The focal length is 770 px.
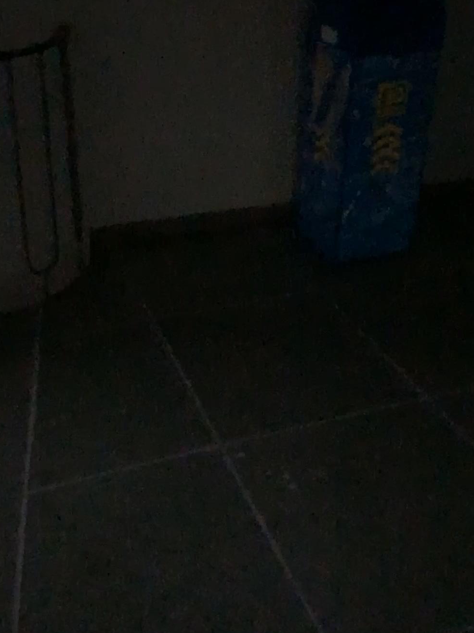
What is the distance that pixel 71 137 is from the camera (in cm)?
301

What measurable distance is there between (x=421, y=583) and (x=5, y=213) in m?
2.11

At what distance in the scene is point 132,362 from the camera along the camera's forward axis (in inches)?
101

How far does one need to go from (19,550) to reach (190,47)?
2.08 meters

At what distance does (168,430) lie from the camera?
2.28 m

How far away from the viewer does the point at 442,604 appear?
178 cm

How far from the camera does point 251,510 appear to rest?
6.60 feet

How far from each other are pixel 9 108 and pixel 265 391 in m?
1.31

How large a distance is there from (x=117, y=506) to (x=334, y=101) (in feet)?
5.48

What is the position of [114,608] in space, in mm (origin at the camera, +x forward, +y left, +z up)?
(1750, 270, -636)

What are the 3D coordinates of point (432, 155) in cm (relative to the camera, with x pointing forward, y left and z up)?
(379, -96, 79)

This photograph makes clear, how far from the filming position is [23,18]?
9.18ft

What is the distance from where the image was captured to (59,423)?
7.51 feet

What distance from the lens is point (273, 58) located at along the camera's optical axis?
3247 mm

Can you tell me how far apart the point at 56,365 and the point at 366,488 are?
42.5 inches

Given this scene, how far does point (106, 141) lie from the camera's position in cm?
315

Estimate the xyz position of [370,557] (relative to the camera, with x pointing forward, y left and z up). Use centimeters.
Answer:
(189, -31, -56)
